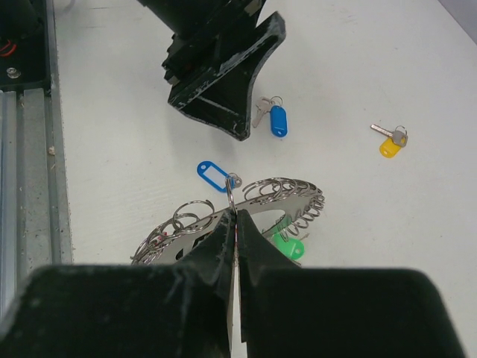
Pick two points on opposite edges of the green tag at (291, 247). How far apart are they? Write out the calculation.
Real span ≈ 3.4 cm
Edges: (274, 242), (304, 252)
Span in pixels = √((304 - 274)² + (252 - 242)²) = 32 px
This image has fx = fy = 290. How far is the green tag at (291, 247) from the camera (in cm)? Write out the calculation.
Distance = focal length · real span / span in pixels = 290 · 3.4 / 32 = 30.8 cm
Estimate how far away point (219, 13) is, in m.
0.187
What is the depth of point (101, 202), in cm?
30.3
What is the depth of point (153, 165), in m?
0.330
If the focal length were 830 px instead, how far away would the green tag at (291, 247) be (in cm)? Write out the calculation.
Distance = focal length · real span / span in pixels = 830 · 3.4 / 32 = 88.2 cm
